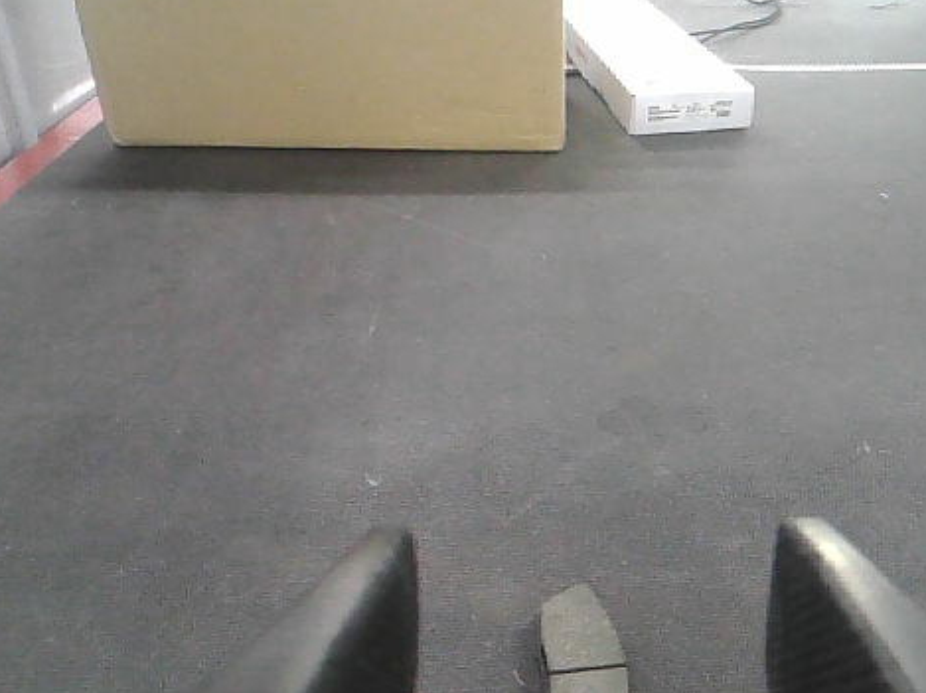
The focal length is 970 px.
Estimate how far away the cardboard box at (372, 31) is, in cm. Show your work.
Actual size ≈ 44.7 cm
Edge pixels: (83, 31), (561, 31)
Apparent size = 561 - 83 = 478 px
Distance from the camera = focal length · actual size / apparent size = 970 · 44.7 / 478 = 90.7 cm
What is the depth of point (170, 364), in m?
0.63
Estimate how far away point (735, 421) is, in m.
0.58
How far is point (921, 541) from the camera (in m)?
0.49
